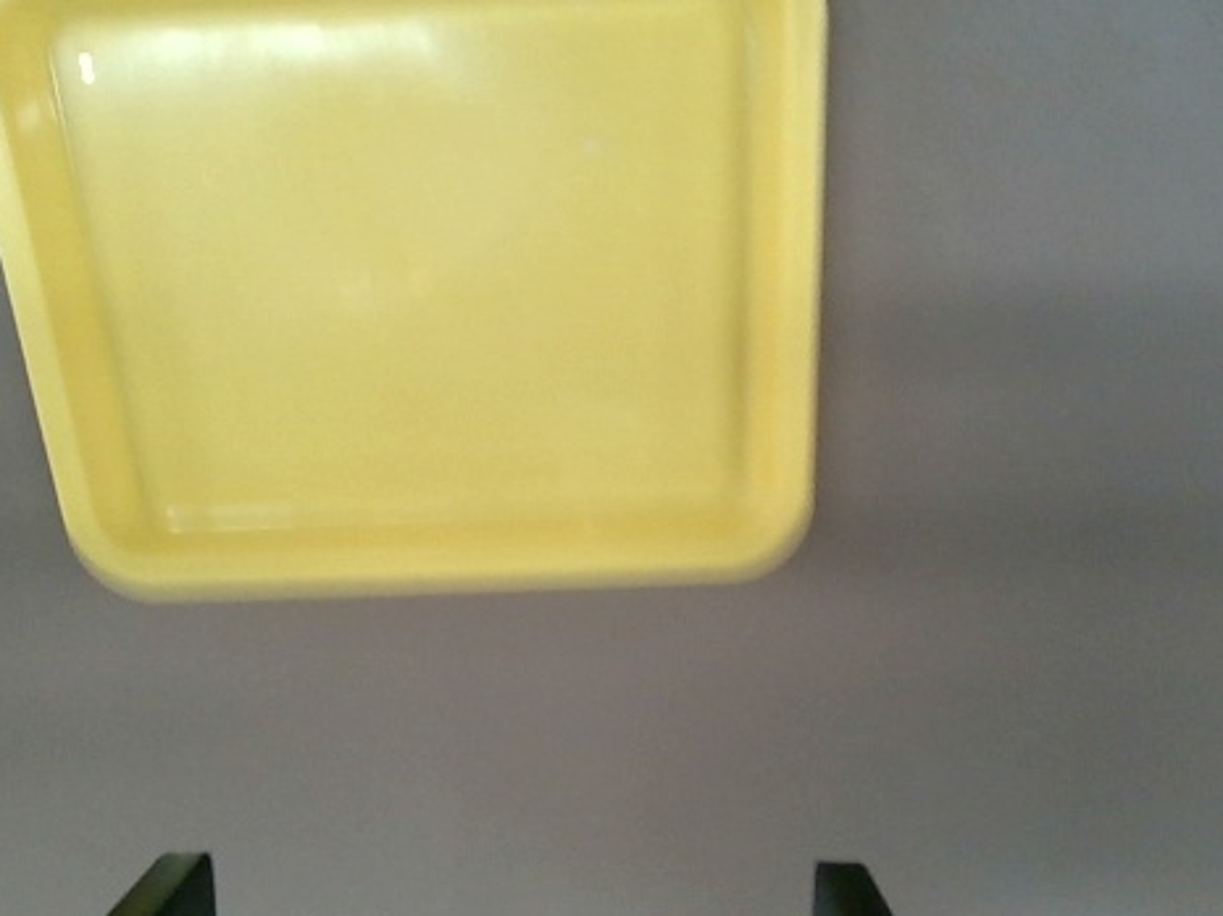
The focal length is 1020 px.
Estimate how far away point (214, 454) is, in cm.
47.1
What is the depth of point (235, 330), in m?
0.451
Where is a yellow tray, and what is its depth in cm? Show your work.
Location: (401, 243)
Edge pixels: (3, 271), (823, 238)
Span in the image = √((823 − 3)² + (271 − 238)²) = 821 px
Actual span ≈ 33.7 cm
Depth = focal length × actual span ÷ span in the image = 1020 × 33.7 ÷ 821 = 41.9 cm
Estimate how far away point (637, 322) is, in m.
0.448
